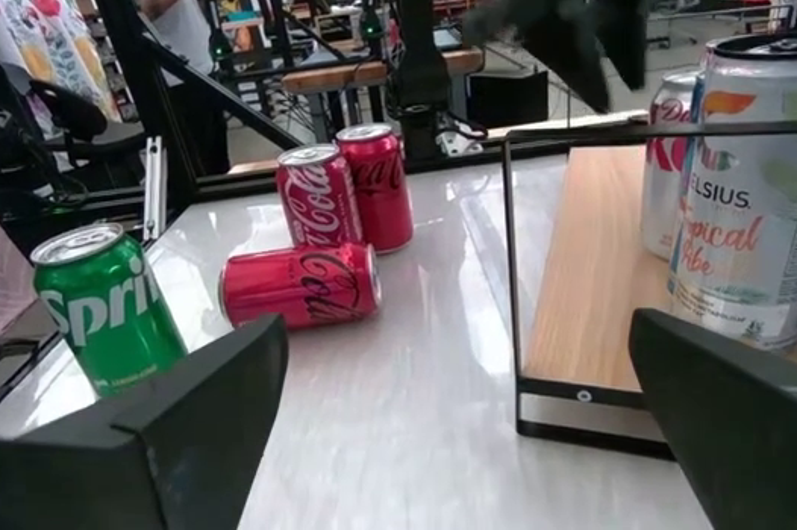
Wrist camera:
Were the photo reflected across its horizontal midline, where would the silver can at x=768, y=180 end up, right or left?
right
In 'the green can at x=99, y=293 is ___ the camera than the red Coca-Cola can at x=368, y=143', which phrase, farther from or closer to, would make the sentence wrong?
farther from
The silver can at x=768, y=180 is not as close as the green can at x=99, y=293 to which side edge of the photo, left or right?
left
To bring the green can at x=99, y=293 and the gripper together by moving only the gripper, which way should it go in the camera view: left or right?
left
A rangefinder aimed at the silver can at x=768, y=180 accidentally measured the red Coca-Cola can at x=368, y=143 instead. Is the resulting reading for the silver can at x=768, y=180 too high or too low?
too high
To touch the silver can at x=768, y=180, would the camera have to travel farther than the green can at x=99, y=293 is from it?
no
